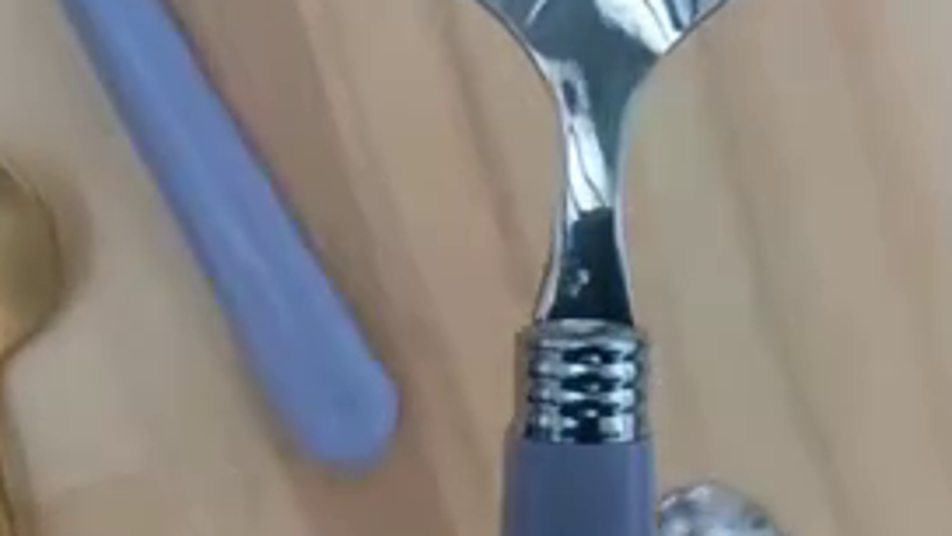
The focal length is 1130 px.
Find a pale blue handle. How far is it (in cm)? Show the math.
Position in the image: (302, 345)
Edge pixels: (179, 222), (263, 172)
Size in pixels = √((263 - 179)² + (222 - 172)²) = 98 px
Actual size ≈ 1.6 cm
Depth = focal length × actual size / size in pixels = 1130 × 1.6 / 98 = 18.4 cm
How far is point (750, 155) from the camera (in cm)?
18.5
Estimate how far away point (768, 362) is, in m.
0.190
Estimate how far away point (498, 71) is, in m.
0.182
